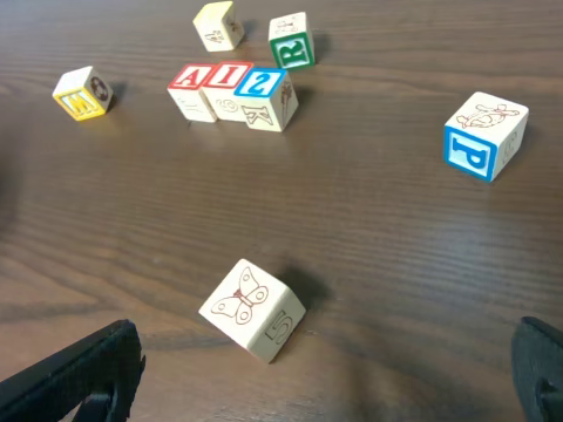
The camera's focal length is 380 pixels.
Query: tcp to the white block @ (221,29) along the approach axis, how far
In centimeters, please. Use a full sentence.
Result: In the pointing direction, the distance still to close between the jaws and the white block @ (221,29) is 29.2 centimeters.
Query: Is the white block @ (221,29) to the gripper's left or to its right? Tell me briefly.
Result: The white block @ (221,29) is positioned to the gripper's left.
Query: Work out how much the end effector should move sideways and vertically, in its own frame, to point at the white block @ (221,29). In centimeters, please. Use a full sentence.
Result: Move the gripper 8.8 centimeters to the left and 7.6 centimeters up.
